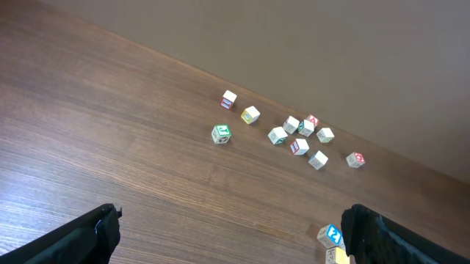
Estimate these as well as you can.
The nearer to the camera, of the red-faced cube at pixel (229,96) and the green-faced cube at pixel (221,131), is the green-faced cube.
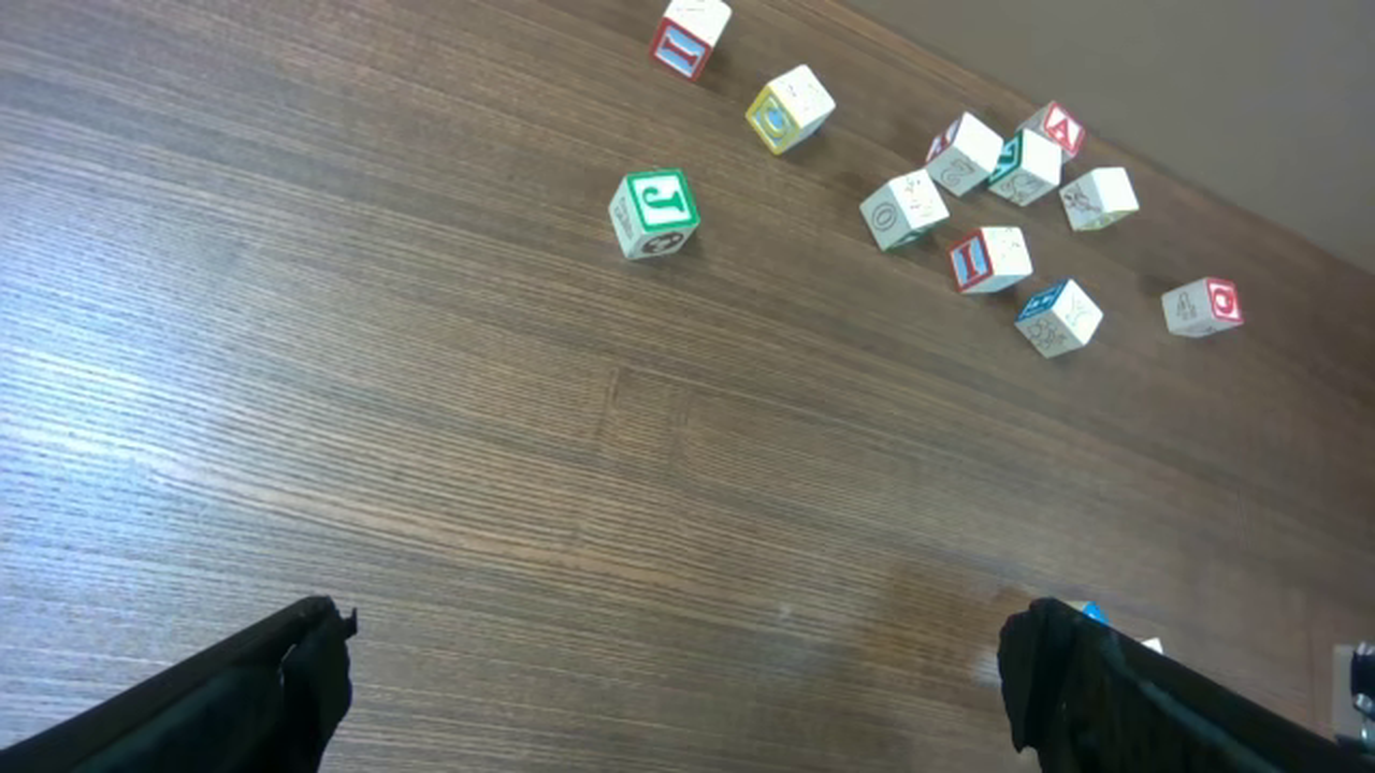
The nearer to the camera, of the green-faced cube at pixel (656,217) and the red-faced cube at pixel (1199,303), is the green-faced cube.
